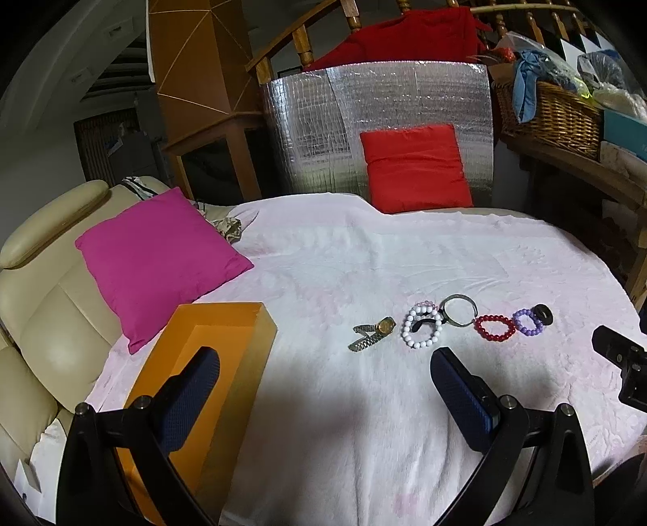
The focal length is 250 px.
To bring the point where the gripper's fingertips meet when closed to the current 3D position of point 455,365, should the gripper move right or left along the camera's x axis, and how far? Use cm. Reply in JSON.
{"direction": "right", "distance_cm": 5.5}

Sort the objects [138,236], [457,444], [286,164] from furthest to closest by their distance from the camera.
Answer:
[286,164] → [138,236] → [457,444]

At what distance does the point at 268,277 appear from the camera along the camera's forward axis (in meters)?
0.569

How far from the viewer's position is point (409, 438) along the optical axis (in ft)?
0.756

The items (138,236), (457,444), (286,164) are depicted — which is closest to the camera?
(457,444)

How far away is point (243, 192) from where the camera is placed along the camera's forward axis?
0.990 metres

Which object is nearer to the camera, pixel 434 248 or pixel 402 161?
pixel 434 248

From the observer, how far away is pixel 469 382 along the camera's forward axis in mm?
76

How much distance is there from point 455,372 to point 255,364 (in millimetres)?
296

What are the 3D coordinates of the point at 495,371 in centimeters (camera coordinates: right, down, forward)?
(23.2, 12.5, 25.7)

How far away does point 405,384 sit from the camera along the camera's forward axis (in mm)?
290

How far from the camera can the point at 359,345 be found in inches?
14.26

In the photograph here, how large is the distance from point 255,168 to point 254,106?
0.328m

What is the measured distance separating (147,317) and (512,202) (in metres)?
1.499

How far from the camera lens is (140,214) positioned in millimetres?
522

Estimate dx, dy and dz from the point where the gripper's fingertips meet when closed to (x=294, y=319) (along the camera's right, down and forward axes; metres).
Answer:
(-0.050, 0.039, 0.302)

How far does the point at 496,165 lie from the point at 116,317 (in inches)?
59.57

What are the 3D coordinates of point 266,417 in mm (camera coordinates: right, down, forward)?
(-75, 185, 287)

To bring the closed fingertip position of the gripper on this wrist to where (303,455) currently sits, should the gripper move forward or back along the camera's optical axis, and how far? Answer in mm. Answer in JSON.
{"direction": "forward", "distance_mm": 108}

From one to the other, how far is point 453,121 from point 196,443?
128.1 cm

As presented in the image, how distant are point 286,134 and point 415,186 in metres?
0.625

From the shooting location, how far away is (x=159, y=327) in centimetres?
47.6

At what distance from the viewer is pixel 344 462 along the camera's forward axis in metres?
0.225

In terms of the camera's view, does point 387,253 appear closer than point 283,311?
No

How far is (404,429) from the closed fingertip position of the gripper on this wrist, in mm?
203

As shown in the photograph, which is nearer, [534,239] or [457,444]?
[457,444]

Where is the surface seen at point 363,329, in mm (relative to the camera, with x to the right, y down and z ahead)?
(65, 82, 386)
